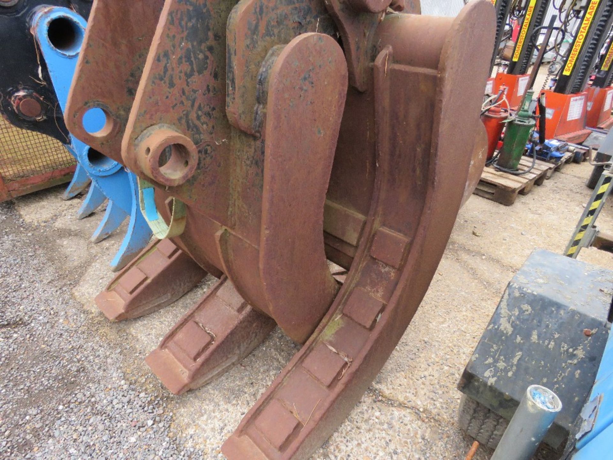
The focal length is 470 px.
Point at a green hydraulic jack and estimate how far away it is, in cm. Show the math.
Pixel: (517, 136)
Edges: (504, 170), (533, 90)
Size in pixels = sqrt((533 - 504)^2 + (170 - 90)^2) = 85 px
Physical size: about 55.6 cm
Distance from the camera = focal length * physical size / size in pixels = 470 * 55.6 / 85 = 307.4 cm
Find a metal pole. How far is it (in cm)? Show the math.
Pixel: (542, 51)
Edges: (528, 89), (555, 15)
Size in pixels = sqrt((555 - 528)^2 + (89 - 15)^2) = 79 px
Physical size: about 49.7 cm
Distance from the camera = focal length * physical size / size in pixels = 470 * 49.7 / 79 = 295.7 cm
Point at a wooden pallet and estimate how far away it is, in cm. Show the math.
Pixel: (512, 182)
Edges: (475, 193), (558, 165)
Size in pixels = sqrt((558 - 475)^2 + (193 - 165)^2) = 88 px
Physical size: about 58.3 cm
Distance from the camera = focal length * physical size / size in pixels = 470 * 58.3 / 88 = 311.4 cm
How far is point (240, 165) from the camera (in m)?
1.311
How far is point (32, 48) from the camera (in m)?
1.929
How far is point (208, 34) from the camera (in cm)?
120.5
